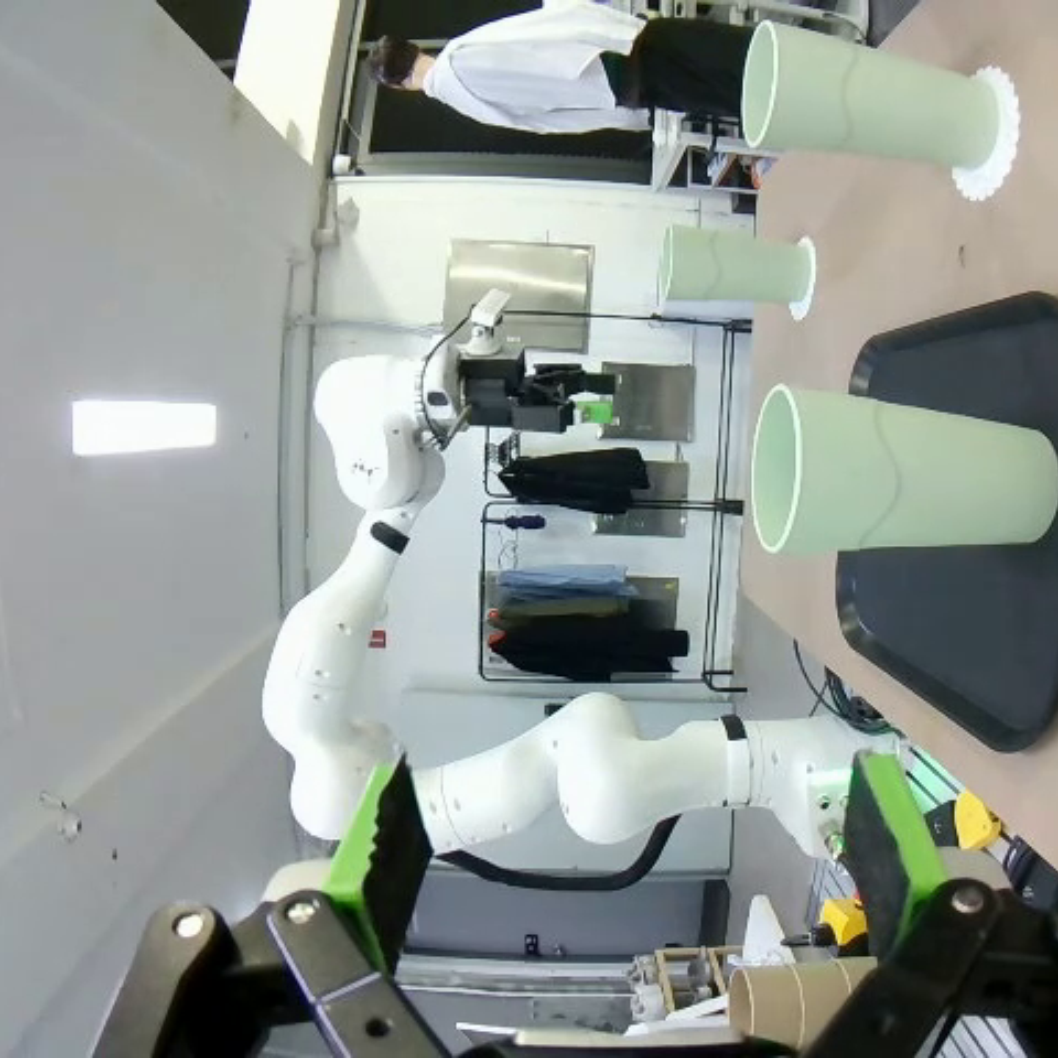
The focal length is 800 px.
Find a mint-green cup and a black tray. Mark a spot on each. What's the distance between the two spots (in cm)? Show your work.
Mint-green cup: at (849, 472), depth: about 36.8 cm
Black tray: at (968, 627), depth: about 48.7 cm
Gap across the image: about 14.6 cm
Depth gap = 48.7 - 36.8 = 11.9 cm
Total distance = sqrt(gap across the image^2 + depth gap^2) = sqrt(14.6^2 + 11.9^2) = 18.8 cm
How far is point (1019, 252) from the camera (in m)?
0.425
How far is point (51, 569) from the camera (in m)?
2.011
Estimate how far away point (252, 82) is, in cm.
344.4
